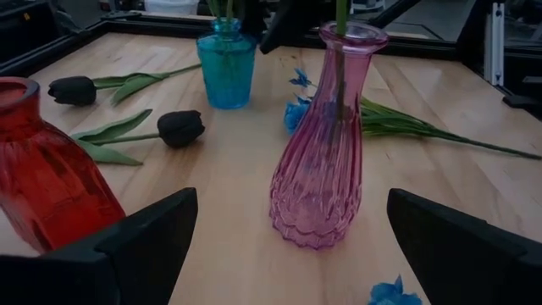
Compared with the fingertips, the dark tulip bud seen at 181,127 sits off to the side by 10 cm to the left.
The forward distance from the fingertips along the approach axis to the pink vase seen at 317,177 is 6 cm.
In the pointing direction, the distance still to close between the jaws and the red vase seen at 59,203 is 5 cm.
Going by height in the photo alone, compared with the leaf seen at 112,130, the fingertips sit lower.
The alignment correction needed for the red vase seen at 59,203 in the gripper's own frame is 14 cm to the left and 3 cm down.
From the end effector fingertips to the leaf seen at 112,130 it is 24 cm.
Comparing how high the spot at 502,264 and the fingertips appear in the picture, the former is lower.
